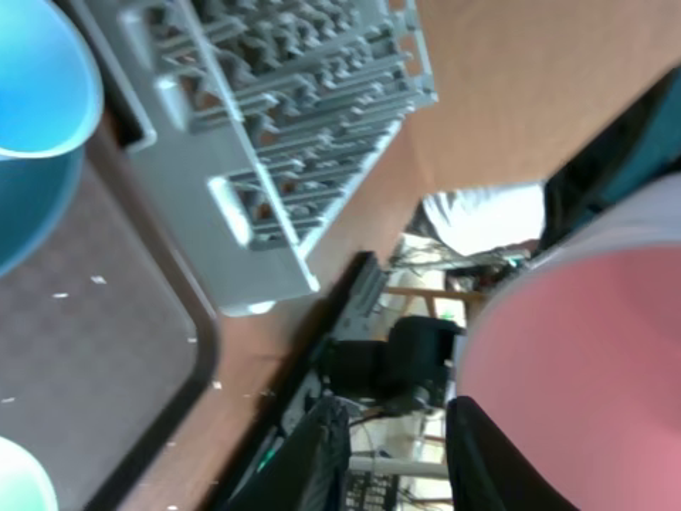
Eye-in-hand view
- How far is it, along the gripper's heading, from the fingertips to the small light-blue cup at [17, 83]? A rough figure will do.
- around 16 centimeters
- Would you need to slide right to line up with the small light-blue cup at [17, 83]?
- no
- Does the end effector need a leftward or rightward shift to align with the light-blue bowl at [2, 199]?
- left
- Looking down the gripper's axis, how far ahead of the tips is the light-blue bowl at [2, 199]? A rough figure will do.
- around 15 centimeters
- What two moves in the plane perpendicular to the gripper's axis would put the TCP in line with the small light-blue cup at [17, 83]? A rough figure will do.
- left by 18 centimeters, up by 5 centimeters
